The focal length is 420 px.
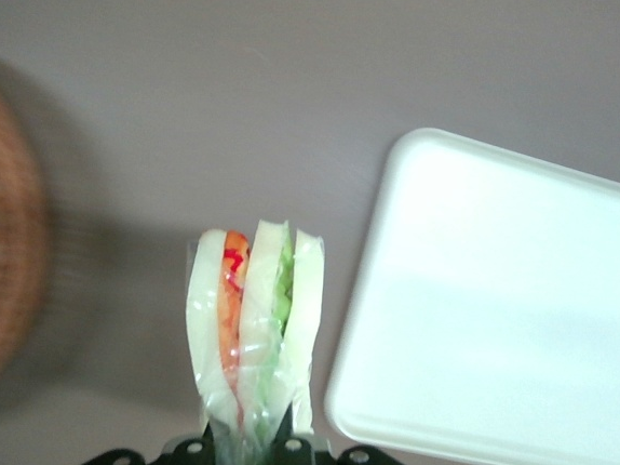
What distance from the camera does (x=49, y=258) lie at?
1.062 ft

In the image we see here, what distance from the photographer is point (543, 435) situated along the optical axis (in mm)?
375

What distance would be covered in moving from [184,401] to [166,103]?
24.1cm

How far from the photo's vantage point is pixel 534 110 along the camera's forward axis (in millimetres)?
358

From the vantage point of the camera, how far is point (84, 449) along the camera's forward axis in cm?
33.5

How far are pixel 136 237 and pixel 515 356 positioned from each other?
1.112 feet

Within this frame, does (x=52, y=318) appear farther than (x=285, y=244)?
Yes

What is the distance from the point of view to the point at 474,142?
352 millimetres

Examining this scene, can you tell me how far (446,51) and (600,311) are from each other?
267mm

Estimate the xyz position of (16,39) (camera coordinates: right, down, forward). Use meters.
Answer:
(-0.216, -0.142, 0.312)

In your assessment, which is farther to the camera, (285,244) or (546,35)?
(546,35)

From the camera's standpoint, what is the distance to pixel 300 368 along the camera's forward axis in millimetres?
131

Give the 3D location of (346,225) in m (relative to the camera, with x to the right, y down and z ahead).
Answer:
(0.030, -0.006, 0.348)

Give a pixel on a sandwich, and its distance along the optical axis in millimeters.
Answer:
(253, 316), 131 millimeters

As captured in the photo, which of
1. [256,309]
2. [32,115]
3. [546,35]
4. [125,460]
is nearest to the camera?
[125,460]

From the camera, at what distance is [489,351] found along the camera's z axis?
14.32 inches

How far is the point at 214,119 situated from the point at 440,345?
0.266 meters

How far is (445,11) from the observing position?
1.134ft
